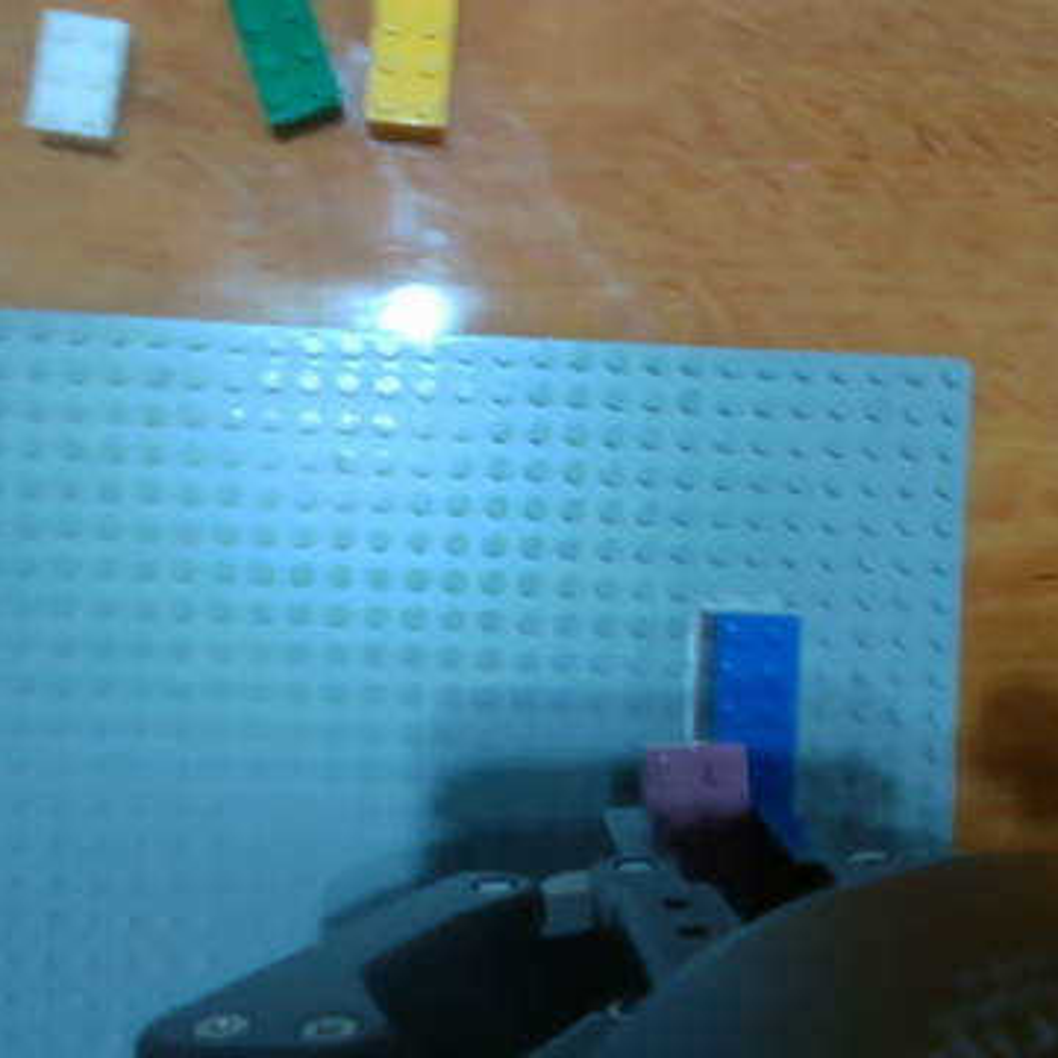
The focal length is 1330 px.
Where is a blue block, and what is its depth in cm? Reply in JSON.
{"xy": [747, 636], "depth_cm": 26.1}
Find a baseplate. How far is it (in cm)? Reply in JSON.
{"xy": [89, 636], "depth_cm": 27.2}
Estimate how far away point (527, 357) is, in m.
0.279
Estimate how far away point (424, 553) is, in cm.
27.7
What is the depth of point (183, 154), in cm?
27.8
